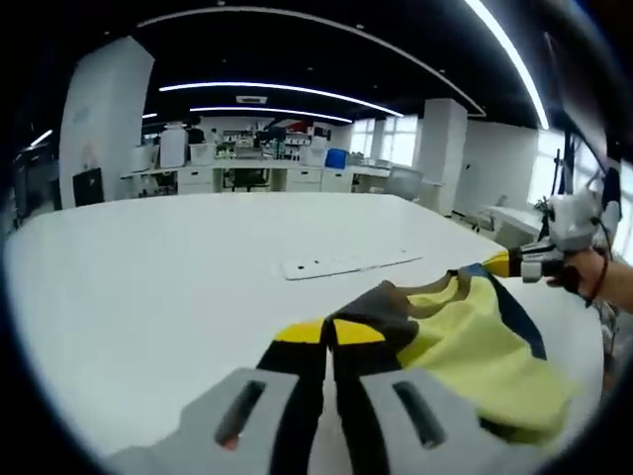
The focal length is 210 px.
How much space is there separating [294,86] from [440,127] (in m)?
3.25

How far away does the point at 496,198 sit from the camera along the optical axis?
3.19m

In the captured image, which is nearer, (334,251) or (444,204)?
(334,251)

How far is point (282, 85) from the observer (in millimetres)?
3692

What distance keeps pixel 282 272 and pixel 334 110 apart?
631.5cm

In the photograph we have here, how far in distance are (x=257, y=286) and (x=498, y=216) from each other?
2298mm

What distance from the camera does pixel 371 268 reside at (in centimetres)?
36.7

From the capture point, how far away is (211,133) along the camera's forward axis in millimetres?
4429

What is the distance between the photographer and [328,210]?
0.68 meters

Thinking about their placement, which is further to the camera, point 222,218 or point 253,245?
point 222,218

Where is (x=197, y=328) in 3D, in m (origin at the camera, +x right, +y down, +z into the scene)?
(-0.147, 0.108, 0.188)

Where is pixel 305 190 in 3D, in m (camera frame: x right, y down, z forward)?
(-0.225, -0.485, 2.275)

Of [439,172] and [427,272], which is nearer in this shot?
[427,272]

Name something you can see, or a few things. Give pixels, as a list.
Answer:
- single yellow garment [475,345]

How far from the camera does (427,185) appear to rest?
3.38 metres

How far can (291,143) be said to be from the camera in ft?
17.07

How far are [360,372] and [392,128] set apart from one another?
6.20 m

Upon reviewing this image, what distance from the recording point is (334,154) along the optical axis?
7.828 feet
